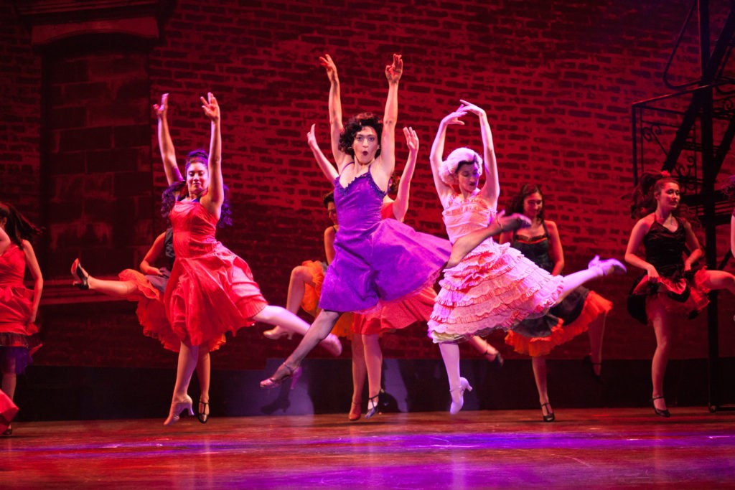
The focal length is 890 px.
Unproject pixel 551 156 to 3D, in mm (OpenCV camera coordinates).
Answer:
(1801, -871, 8695)

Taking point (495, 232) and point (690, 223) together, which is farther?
point (690, 223)

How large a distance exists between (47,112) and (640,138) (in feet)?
18.6

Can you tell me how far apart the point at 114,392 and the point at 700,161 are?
614cm

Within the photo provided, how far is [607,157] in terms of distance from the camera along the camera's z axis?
8.86 m

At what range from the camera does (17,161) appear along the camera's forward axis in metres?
7.39

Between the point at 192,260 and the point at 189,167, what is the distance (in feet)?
2.07

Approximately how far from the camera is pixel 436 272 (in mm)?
4340

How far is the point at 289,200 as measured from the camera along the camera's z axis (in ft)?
25.9

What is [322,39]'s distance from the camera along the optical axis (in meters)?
8.11

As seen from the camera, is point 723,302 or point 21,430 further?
point 723,302

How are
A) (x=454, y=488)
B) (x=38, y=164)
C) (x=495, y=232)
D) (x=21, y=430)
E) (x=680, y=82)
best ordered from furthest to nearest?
(x=680, y=82)
(x=38, y=164)
(x=21, y=430)
(x=495, y=232)
(x=454, y=488)

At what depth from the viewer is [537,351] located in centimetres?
625

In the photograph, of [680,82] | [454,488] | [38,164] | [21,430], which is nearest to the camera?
[454,488]

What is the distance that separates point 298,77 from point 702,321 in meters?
4.62

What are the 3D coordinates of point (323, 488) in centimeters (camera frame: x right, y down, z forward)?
(-14, 79, 287)

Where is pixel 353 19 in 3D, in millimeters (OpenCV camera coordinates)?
(-130, -2095, 8234)

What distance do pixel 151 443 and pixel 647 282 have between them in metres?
3.59

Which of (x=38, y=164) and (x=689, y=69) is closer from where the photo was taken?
(x=38, y=164)

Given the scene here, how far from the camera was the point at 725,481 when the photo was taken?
283cm

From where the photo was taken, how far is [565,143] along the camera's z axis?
345 inches

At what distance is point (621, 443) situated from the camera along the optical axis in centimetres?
417

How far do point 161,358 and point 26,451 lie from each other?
121 inches
